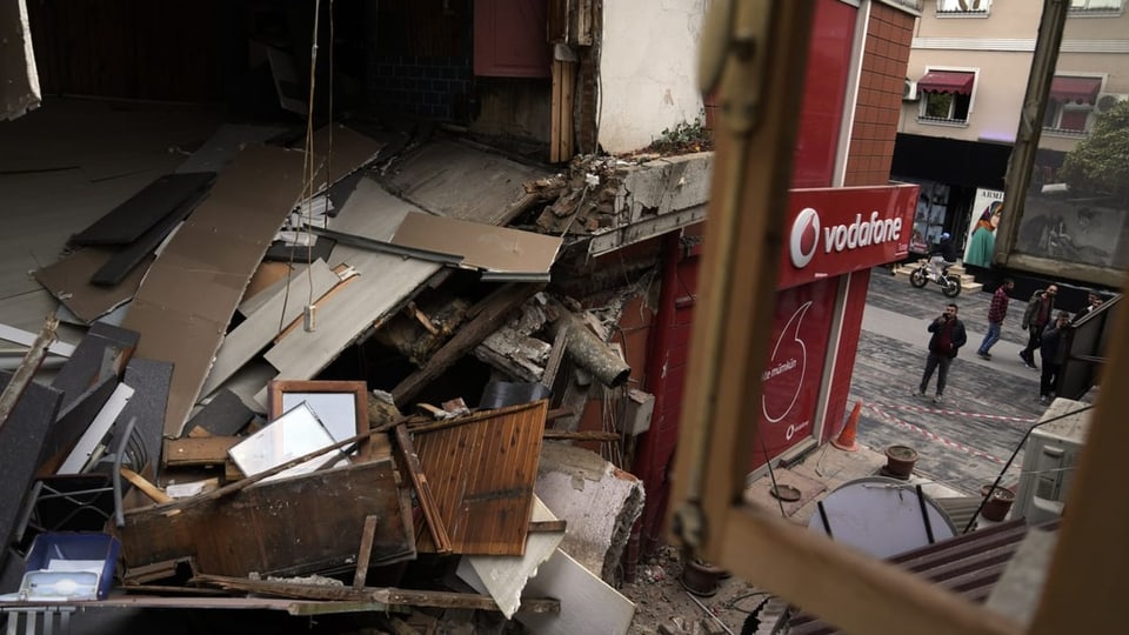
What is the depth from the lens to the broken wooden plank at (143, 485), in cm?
453.9
